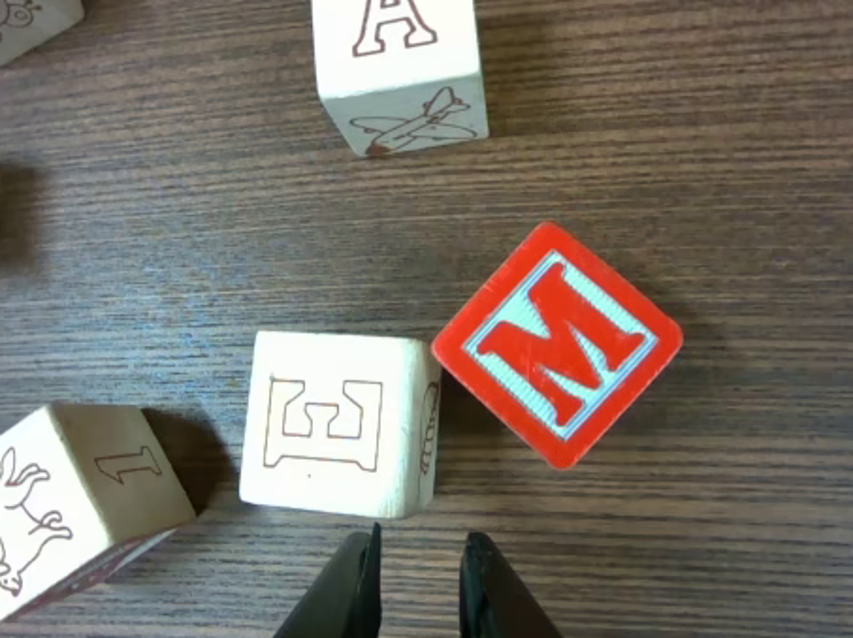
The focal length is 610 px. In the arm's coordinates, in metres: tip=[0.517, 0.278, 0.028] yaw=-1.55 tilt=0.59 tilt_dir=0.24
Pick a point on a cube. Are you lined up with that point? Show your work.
Cube: at (63, 499)
Going straight down, the gripper lands at: (444, 526)
Offset right in the image ≈ -0.067 m
Offset up in the image ≈ 0.006 m
Image right, in the arm's axes = (cos(yaw), sin(yaw)) = (cos(-1.55), sin(-1.55)) = (0.021, -1.000)
Image up, in the arm's axes = (-sin(yaw), cos(yaw)) = (1.000, 0.021)
Move = offset right · image right + offset up · image up = -0.067 · (0.021, -1.000) + 0.006 · (1.000, 0.021) = (0.005, 0.067) m
Goal = tip + move = (0.517, 0.278) + (0.005, 0.067) = (0.522, 0.345) m
Distance to move = √(0.005² + 0.067²) = 0.067 m
Lined up (within 0.02 m)? 0.067 ≥ 0.02, so no
